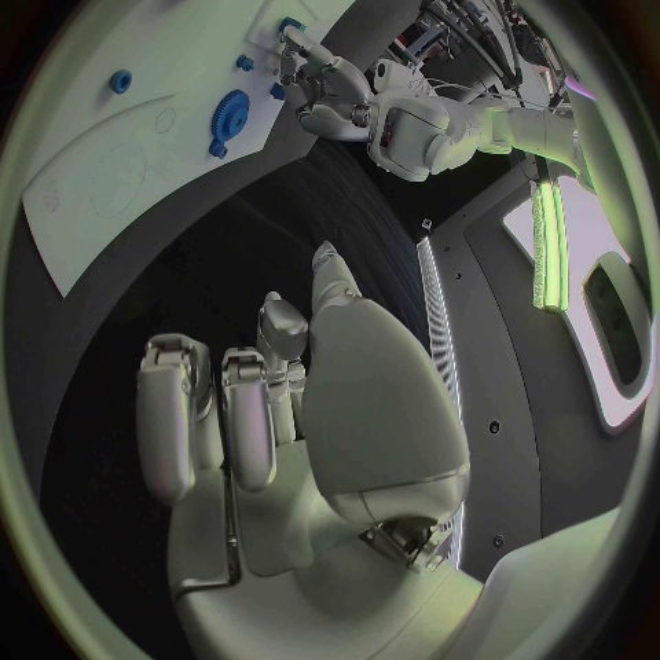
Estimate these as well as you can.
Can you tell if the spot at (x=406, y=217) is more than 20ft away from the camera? No.
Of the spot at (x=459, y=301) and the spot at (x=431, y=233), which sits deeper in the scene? The spot at (x=431, y=233).
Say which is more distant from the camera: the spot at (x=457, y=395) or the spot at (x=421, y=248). The spot at (x=421, y=248).
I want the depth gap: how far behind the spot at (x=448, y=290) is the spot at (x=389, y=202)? 2ft.
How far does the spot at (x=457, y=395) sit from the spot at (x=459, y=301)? 3ft.
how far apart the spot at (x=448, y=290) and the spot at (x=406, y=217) 4ft.
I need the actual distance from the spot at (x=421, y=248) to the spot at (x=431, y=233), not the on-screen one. 1ft.
